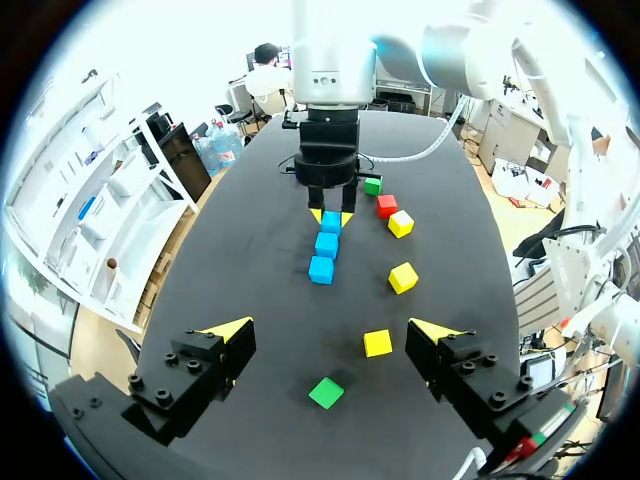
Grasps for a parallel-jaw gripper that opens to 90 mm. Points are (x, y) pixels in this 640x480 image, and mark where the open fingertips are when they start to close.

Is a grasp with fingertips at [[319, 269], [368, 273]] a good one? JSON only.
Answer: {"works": false, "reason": "finger_hits_object"}

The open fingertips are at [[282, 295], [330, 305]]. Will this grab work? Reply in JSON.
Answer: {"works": false, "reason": "misses"}

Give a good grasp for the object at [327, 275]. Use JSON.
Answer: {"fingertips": [[305, 272], [340, 274]]}

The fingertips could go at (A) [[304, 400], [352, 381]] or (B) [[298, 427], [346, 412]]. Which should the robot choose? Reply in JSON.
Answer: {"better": "A", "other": "misses"}

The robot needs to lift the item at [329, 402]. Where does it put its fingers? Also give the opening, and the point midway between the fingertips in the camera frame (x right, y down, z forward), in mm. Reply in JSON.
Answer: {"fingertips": [[313, 379], [343, 403]], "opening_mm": 52, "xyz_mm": [-2, 190, 224]}

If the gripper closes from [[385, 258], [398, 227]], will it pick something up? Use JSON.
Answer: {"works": false, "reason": "finger_hits_object"}

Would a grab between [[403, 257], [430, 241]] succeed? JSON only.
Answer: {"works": false, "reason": "misses"}

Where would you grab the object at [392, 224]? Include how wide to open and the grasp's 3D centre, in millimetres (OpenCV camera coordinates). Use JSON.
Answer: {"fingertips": [[382, 229], [416, 225]], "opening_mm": 65, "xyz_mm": [124, -30, 355]}

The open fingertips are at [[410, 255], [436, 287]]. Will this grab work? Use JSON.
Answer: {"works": false, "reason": "misses"}

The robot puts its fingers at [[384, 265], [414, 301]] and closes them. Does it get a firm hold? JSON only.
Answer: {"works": true}

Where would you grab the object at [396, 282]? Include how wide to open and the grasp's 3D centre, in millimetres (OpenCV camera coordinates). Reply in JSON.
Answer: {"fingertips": [[383, 294], [417, 267]], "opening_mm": 72, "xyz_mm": [108, 54, 301]}

